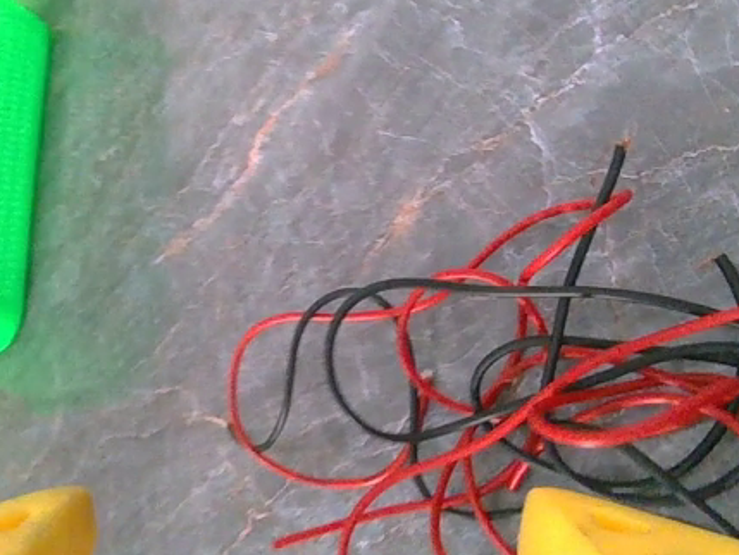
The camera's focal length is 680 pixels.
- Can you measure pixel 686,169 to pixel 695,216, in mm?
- 15 millimetres
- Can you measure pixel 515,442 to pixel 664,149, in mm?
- 105 millimetres
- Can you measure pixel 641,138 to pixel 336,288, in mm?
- 135 millimetres
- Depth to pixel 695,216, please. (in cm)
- 20.8 centimetres
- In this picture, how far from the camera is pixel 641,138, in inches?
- 8.8 inches
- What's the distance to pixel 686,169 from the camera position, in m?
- 0.212 metres
